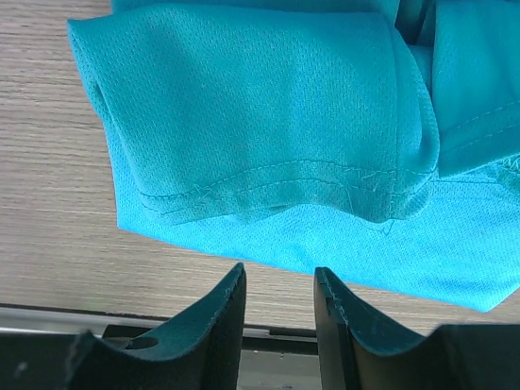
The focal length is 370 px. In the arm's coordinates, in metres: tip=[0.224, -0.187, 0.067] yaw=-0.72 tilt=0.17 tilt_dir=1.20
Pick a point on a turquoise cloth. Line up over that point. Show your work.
Turquoise cloth: pixel (391, 144)
Spot straight below the gripper: (287, 210)
Gap right in the picture ≈ 0.035 m
Gap up in the picture ≈ 0.056 m
Picture right, in the arm's axes = (cos(yaw), sin(yaw)) = (cos(-0.72), sin(-0.72)) = (0.752, -0.659)
Picture up, in the arm's axes = (-sin(yaw), cos(yaw)) = (0.659, 0.752)
Move = gap right * picture right + gap up * picture up = 0.035 * (0.752, -0.659) + 0.056 * (0.659, 0.752) = (0.063, 0.019) m
Goal = tip + move = (0.224, -0.187) + (0.063, 0.019) = (0.287, -0.168) m
Distance to move = sqrt(0.063^2 + 0.019^2) = 0.066 m
Lined up to begin with (within 0.02 m)? 0.066 >= 0.02, so no
